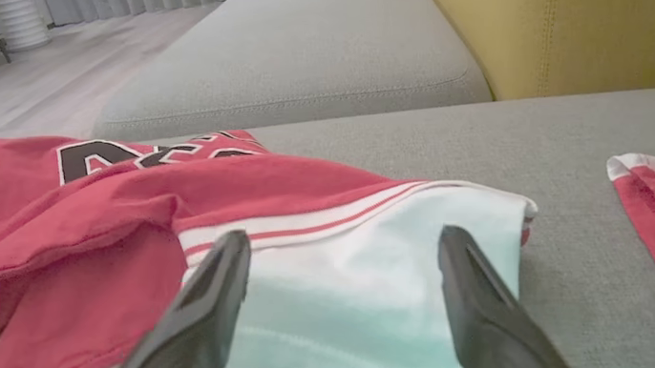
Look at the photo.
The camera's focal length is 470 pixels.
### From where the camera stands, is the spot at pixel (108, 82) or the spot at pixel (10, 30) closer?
the spot at pixel (108, 82)

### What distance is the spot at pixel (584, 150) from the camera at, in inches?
around 12.0 inches

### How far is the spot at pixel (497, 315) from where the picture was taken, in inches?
around 3.2 inches

